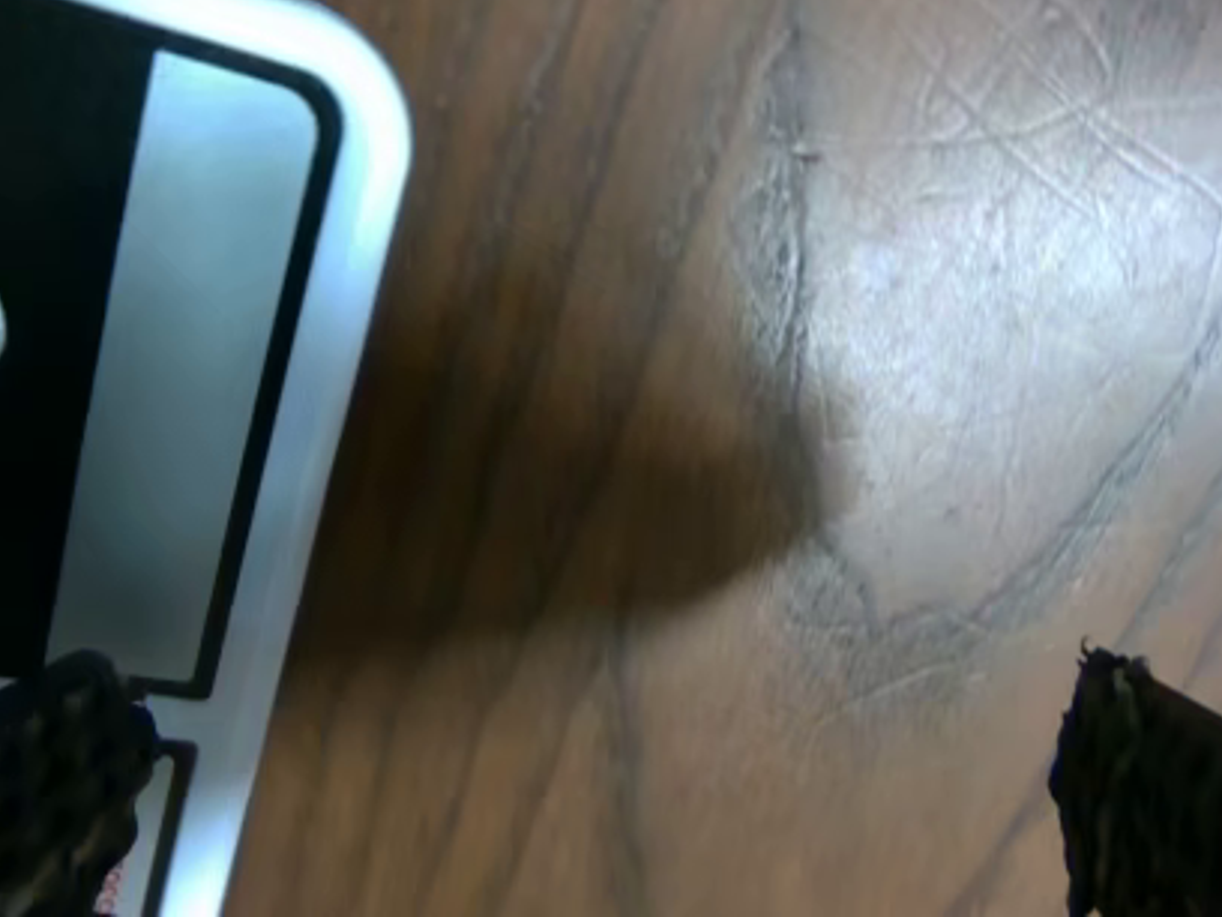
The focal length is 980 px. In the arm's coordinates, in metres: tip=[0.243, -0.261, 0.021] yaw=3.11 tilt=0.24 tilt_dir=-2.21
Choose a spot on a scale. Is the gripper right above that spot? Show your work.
Scale: at (31, 148)
Going straight down, the gripper lands at: (574, 580)
Error right in the picture ~ -0.050 m
Error up in the picture ~ 0.053 m
Picture right, in the arm's axes = (cos(yaw), sin(yaw)) = (cos(3.11), sin(3.11)) = (-1.000, 0.032)
Picture up, in the arm's axes = (-sin(yaw), cos(yaw)) = (-0.032, -1.000)
Move = error right * picture right + error up * picture up = -0.050 * (-1.000, 0.032) + 0.053 * (-0.032, -1.000) = (0.048, -0.055) m
Target = tip + move = (0.243, -0.261) + (0.048, -0.055) = (0.291, -0.316) m
Length of the move = sqrt(0.048**2 + (-0.055)**2) = 0.073 m
Lined up (within 0.02 m)? 0.073 >= 0.02, so no
